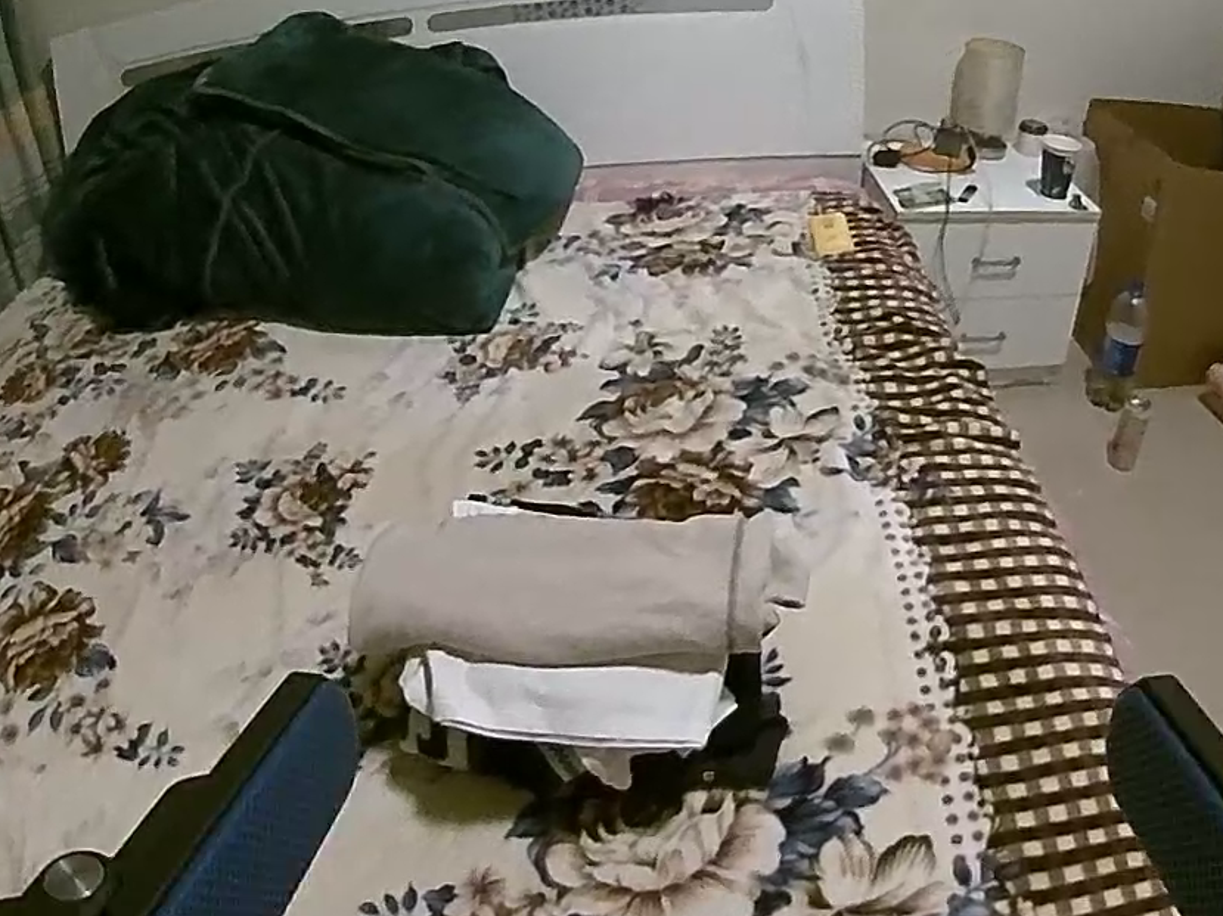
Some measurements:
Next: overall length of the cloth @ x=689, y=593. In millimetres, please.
Around 368 millimetres, longest side.
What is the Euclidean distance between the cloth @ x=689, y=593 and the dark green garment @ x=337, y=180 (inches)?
That's roughly 39.7 inches.
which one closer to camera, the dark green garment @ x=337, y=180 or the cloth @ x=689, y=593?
the cloth
